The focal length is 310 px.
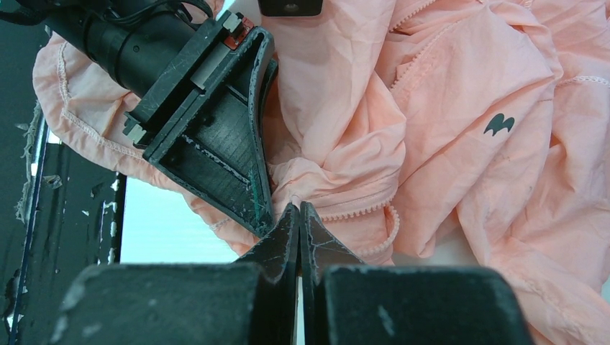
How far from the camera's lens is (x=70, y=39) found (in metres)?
0.187

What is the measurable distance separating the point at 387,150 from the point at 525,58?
101 mm

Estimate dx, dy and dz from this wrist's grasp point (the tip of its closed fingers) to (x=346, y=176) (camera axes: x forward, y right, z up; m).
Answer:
(0.036, 0.027, 0.015)

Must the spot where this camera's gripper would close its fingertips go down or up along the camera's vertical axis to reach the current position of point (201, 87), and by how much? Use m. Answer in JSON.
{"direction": "up", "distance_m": 0.065}

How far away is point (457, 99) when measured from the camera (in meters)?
0.202

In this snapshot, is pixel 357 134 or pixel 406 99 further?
pixel 406 99

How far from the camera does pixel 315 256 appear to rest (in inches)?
3.24

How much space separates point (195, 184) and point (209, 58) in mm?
72

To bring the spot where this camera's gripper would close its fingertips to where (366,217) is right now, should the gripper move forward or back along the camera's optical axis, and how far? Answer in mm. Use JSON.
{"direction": "forward", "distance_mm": 45}

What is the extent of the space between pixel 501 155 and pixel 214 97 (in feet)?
0.609

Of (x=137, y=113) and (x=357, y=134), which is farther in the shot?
(x=357, y=134)

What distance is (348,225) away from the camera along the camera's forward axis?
193mm

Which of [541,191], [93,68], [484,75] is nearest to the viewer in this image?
[484,75]

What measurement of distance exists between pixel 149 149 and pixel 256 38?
86mm

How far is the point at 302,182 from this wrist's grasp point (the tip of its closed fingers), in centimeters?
4.2

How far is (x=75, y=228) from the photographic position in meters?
0.234

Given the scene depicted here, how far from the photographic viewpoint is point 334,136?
200mm

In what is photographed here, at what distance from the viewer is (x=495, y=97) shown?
0.621ft

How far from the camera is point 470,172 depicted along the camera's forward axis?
0.644 ft

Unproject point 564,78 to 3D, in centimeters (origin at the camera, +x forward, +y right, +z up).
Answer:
(22.5, 19.1, 6.9)

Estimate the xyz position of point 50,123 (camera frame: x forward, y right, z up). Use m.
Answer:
(0.233, -0.191, 0.038)

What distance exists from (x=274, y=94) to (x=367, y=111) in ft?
0.233

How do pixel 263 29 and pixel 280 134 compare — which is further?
pixel 280 134

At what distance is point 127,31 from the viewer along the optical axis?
17.5cm

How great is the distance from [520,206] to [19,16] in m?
0.314

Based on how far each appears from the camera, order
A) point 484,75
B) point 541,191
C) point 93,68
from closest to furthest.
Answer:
1. point 484,75
2. point 541,191
3. point 93,68

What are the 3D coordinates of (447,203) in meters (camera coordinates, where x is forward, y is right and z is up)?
(0.199, 0.093, -0.019)
